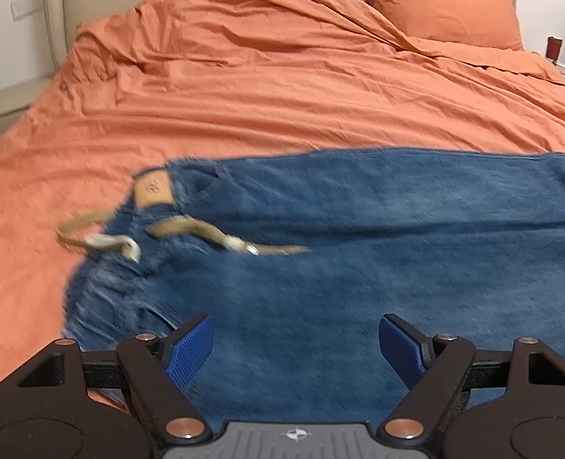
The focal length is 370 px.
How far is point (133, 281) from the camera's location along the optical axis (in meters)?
0.30

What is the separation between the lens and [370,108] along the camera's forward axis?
0.64 metres

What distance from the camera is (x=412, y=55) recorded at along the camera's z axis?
2.939ft

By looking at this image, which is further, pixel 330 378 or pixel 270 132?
pixel 270 132

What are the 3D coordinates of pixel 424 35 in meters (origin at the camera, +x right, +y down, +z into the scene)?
(0.477, -0.658, 1.076)

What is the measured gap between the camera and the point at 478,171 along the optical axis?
51.5 centimetres

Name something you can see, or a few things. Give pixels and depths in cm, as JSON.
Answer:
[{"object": "jeans", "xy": [394, 257], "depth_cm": 35.1}]

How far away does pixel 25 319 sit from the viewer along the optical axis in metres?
0.31

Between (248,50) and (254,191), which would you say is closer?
(254,191)

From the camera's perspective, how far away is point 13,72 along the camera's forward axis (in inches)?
48.74

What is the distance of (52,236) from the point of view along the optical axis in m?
0.40

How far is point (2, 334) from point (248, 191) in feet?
1.09

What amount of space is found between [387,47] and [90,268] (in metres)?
0.95

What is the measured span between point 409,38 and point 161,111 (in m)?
0.80

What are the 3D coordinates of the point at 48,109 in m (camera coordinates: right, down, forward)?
(-0.576, -0.294, 0.751)

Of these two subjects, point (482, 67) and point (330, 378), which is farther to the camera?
point (482, 67)

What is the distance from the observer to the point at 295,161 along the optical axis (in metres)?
0.52

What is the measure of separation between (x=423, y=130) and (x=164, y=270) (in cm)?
49.8
